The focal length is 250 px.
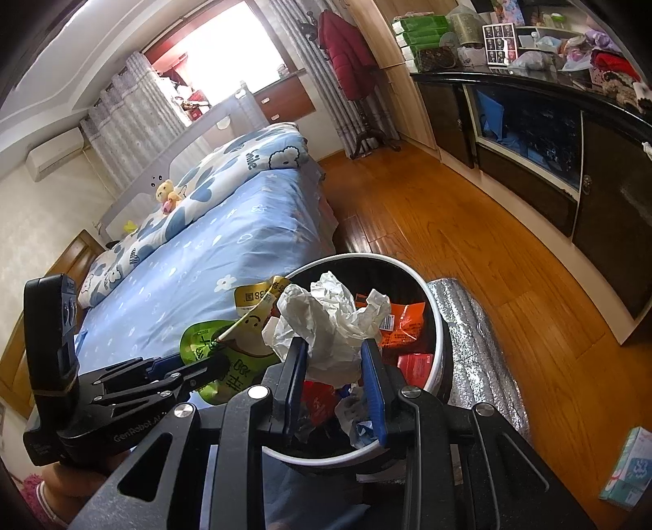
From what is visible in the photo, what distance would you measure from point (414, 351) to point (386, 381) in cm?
13.4

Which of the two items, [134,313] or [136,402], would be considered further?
[134,313]

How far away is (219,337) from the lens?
0.168 metres

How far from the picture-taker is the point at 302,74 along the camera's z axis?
64.53 inches

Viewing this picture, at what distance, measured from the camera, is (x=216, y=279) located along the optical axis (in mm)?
424

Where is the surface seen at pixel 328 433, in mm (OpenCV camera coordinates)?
(-3, 153, 220)

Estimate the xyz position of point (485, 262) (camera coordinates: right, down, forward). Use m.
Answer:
(0.578, -0.067, 0.807)

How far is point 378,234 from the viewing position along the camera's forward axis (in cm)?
119.6

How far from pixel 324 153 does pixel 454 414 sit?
249.3cm

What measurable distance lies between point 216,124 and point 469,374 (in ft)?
5.806

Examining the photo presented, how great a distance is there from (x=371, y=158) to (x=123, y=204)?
83.37 inches

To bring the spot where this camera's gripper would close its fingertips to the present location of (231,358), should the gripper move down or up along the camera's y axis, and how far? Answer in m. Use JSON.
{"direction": "down", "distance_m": 0.023}

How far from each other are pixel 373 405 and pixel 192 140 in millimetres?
1814

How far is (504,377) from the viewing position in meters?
0.390

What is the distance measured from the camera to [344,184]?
1.719m

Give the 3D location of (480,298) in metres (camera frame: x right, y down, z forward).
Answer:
(0.501, 0.058, 0.735)

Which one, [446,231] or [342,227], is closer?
[446,231]

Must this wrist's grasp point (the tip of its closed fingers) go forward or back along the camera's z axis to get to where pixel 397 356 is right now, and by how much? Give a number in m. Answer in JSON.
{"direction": "forward", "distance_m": 0.081}

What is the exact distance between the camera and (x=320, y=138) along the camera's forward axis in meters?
2.096

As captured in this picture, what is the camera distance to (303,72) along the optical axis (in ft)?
5.308

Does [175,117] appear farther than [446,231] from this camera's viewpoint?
Yes

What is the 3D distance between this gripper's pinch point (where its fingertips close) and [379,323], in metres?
0.032

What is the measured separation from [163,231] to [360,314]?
127.3cm

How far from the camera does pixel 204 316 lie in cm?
35.7

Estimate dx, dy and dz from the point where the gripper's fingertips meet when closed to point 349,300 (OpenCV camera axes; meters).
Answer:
(0.009, -0.026, 0.007)

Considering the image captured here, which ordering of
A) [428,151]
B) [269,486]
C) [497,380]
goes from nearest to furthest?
[269,486] → [497,380] → [428,151]

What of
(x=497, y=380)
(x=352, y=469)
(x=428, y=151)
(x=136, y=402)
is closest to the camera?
(x=136, y=402)
